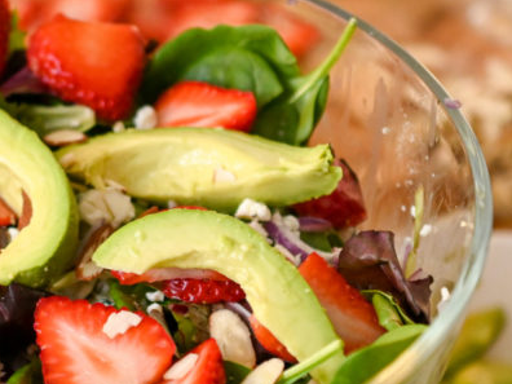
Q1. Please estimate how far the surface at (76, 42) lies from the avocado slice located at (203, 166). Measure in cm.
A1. 6.3cm

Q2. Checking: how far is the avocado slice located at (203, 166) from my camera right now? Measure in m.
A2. 0.487m

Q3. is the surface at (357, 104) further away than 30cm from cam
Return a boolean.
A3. True

